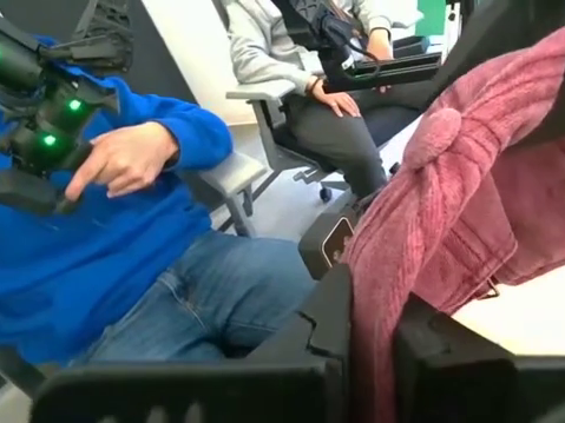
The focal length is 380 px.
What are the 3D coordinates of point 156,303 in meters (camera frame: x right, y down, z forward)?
(-0.214, 0.158, 0.678)

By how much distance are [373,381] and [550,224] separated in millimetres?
114

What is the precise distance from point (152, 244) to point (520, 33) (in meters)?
0.67

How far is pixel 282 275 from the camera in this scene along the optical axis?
67.1cm

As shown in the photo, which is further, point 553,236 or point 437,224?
point 553,236

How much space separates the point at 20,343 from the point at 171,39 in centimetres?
182.2

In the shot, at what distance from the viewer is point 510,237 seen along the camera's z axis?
0.440ft

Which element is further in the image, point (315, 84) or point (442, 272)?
point (315, 84)

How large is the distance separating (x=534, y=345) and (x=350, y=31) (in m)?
0.59

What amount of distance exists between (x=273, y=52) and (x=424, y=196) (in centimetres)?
135.7

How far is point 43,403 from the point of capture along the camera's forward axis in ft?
0.12

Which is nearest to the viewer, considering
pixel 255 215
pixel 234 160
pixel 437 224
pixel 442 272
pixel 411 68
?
pixel 437 224

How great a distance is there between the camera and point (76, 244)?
0.66 m

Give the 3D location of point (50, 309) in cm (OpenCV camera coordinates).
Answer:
(-37.1, 15.7, 65.0)

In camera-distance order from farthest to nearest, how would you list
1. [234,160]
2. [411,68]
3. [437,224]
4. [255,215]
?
1. [255,215]
2. [234,160]
3. [411,68]
4. [437,224]

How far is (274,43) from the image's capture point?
132.7 cm

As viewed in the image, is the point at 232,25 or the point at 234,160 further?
the point at 232,25

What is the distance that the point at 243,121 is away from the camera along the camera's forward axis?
2.49 m

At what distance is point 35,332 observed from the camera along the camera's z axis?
66.6 cm

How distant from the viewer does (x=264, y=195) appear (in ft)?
7.13

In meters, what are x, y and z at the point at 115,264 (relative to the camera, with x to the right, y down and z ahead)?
(-0.280, 0.090, 0.674)

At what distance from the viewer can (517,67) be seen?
9.4cm

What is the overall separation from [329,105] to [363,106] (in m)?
0.22
